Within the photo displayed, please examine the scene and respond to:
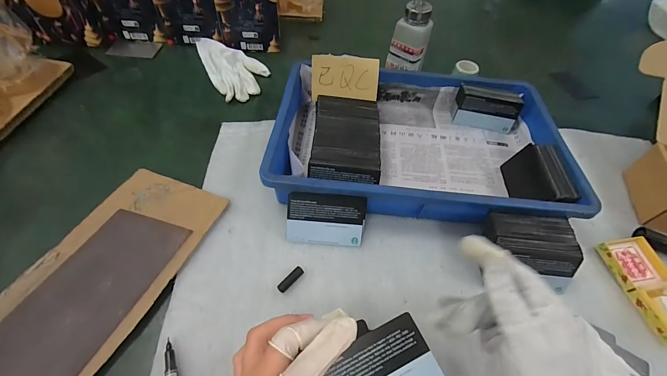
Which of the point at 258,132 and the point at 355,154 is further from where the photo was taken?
the point at 258,132

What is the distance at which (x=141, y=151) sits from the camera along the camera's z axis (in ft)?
1.39

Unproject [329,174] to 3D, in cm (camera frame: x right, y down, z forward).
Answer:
(-0.5, -1.6, 36.2)

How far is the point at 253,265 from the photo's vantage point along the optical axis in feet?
1.09

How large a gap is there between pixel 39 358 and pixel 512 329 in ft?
1.23

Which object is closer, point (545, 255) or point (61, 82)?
point (545, 255)

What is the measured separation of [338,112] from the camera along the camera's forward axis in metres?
0.42

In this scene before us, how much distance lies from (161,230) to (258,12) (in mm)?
410

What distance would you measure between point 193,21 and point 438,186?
1.709 ft

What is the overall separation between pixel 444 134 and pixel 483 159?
0.228ft

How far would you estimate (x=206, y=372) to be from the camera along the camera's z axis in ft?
0.89

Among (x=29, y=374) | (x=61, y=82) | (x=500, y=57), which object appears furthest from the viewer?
(x=500, y=57)

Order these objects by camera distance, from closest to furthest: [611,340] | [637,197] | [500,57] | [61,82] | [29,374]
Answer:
1. [29,374]
2. [611,340]
3. [637,197]
4. [61,82]
5. [500,57]

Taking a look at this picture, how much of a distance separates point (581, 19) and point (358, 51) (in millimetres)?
736

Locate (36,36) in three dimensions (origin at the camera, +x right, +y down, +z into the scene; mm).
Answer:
(-531, -271, 550)

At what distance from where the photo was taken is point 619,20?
81.2 cm

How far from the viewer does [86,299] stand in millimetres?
294

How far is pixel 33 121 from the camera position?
1.446 feet

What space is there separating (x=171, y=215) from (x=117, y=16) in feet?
1.44

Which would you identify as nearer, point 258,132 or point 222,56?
point 258,132

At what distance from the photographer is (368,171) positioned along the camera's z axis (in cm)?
36.2

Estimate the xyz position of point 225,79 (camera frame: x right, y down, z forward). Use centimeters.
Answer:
(-17.9, -17.9, 50.8)

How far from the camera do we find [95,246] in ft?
1.08
